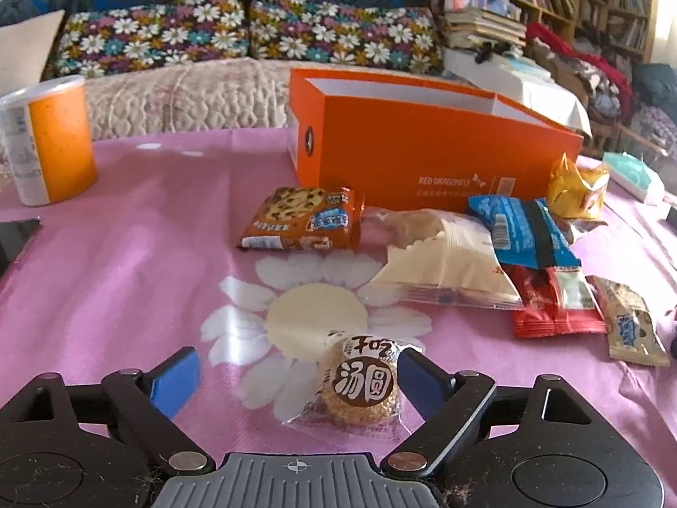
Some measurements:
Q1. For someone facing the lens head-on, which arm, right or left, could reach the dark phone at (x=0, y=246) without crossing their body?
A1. right

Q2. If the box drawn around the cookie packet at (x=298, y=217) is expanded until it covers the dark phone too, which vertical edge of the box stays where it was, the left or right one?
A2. right

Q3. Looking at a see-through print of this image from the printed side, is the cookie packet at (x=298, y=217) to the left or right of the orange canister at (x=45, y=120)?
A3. right

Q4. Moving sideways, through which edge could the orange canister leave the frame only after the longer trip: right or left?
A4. right

